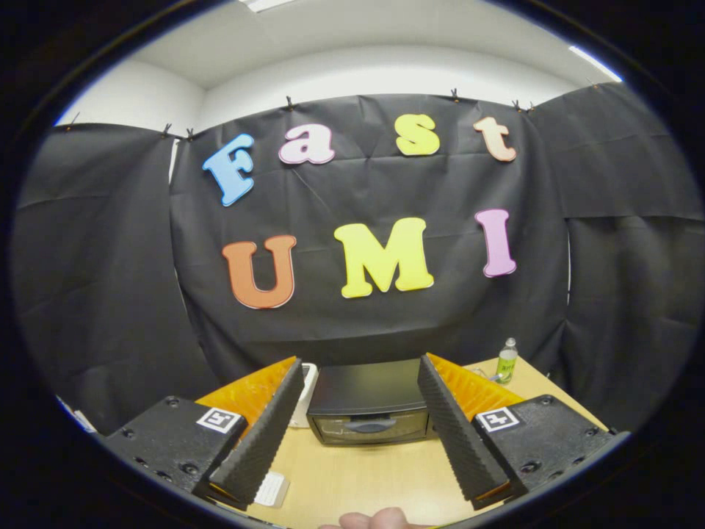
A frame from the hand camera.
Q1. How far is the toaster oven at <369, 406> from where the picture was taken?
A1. 0.409 m.

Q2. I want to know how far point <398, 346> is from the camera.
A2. 0.857 m.

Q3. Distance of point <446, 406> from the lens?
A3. 0.086 m.

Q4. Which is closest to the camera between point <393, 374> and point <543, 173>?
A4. Point <393, 374>.

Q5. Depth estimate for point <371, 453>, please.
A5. 0.414 m.

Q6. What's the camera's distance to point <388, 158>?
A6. 0.901 m.

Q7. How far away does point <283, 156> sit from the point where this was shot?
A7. 0.905 m.

